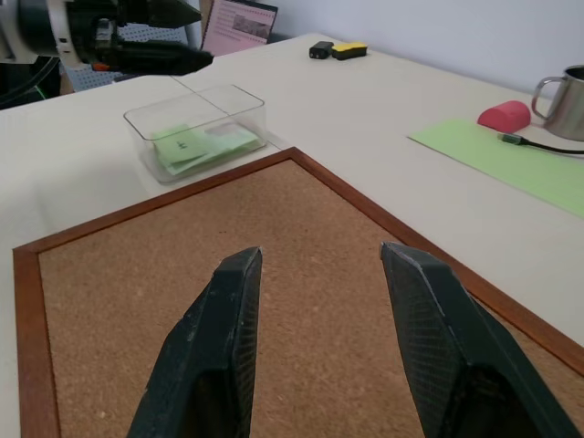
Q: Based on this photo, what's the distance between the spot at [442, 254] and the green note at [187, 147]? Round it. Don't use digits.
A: Twenty-nine centimetres.
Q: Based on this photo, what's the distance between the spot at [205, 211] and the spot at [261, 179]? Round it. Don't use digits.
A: Seven centimetres.
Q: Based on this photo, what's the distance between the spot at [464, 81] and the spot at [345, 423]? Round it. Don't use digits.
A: Sixty-one centimetres.
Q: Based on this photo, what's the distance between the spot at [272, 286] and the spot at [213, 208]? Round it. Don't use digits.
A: Eleven centimetres.
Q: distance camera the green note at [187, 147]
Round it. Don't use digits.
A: Forty-one centimetres.
